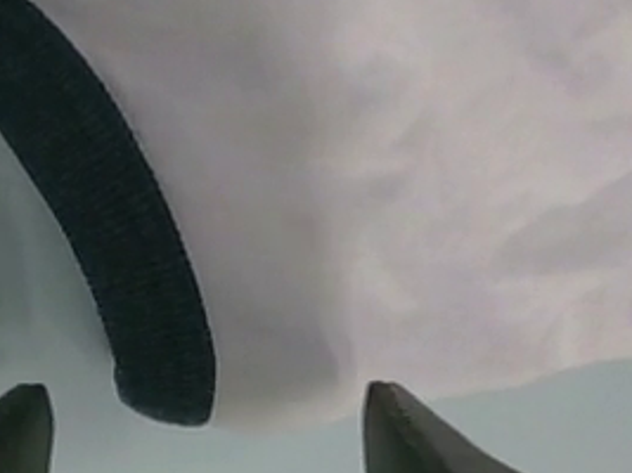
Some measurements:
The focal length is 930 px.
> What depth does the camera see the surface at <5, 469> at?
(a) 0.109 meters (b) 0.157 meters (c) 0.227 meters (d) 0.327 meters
(a)
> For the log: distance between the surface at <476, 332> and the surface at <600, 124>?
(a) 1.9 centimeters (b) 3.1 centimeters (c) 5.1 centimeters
(c)
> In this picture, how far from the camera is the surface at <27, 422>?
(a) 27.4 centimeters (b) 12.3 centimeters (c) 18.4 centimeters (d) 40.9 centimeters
(b)
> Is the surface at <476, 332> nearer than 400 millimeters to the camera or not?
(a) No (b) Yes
(b)
